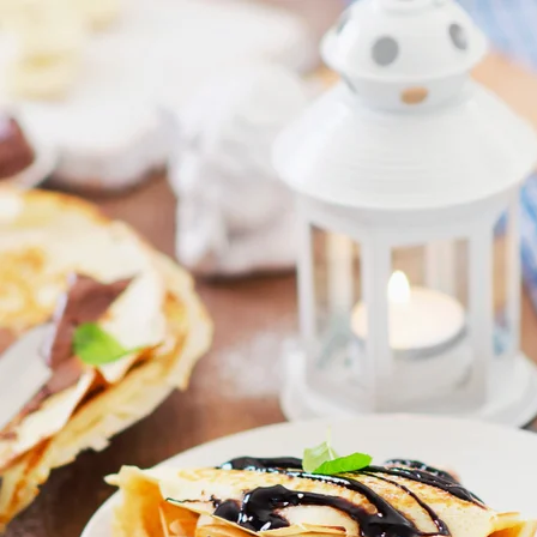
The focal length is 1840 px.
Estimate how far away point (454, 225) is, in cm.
63.1
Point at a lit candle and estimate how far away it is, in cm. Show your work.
Pixel: (415, 317)
Edge pixels: (353, 312), (464, 320)
Apparent size = √((464 - 353)² + (320 - 312)²) = 111 px
True size ≈ 4.1 cm
Distance from the camera = focal length × true size / apparent size = 1840 × 4.1 / 111 = 68.0 cm
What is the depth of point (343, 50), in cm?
62.6
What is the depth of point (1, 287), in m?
0.75
